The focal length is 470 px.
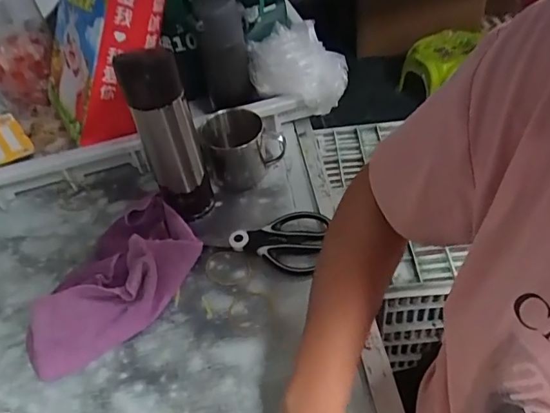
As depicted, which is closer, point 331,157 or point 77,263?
point 77,263

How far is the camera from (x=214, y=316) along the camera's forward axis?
1.708 ft

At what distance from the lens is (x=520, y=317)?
0.256m

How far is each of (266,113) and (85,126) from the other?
252 millimetres

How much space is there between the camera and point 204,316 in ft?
1.714

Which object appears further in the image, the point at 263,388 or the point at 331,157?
the point at 331,157

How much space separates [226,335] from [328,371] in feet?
0.491

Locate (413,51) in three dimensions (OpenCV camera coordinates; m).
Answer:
(0.530, -0.593, 1.807)

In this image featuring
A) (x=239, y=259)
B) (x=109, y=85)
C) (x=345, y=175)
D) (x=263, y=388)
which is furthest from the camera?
(x=345, y=175)

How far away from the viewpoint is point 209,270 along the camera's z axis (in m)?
0.566

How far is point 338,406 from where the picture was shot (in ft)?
1.234

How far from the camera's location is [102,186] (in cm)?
70.4

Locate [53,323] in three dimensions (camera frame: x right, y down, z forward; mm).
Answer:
(-238, 126, 506)

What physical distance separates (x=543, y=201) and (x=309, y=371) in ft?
0.763

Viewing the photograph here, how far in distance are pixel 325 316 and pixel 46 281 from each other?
0.375 m

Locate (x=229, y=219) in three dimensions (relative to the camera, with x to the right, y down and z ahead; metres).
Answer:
(-0.060, 0.017, 0.621)

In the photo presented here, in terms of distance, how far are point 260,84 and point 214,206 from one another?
0.614 ft

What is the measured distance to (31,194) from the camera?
0.708m

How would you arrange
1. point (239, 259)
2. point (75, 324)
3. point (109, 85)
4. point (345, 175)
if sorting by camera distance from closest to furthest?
1. point (75, 324)
2. point (239, 259)
3. point (109, 85)
4. point (345, 175)

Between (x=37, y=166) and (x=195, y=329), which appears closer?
(x=195, y=329)

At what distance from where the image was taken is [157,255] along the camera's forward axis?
21.52 inches

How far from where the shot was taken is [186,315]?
1.725 ft

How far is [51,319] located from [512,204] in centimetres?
46.3
